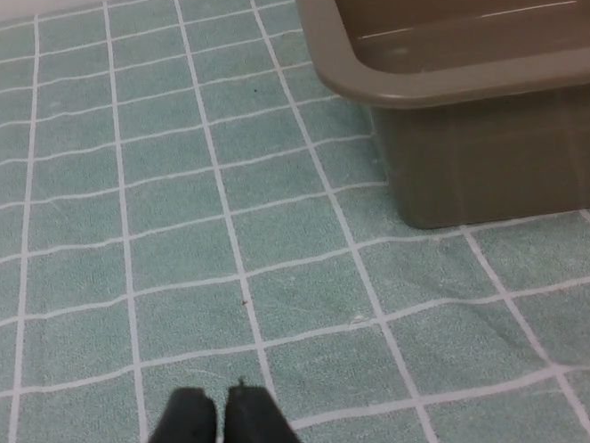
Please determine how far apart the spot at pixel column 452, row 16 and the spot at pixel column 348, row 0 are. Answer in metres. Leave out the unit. 0.062
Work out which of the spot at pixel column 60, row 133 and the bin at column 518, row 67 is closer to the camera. bin at column 518, row 67
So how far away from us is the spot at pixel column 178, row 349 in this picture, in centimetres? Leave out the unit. 30.6
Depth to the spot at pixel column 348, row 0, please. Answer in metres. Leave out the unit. 0.455
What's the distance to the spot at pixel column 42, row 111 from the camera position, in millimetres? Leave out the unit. 451
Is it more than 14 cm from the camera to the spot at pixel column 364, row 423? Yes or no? yes
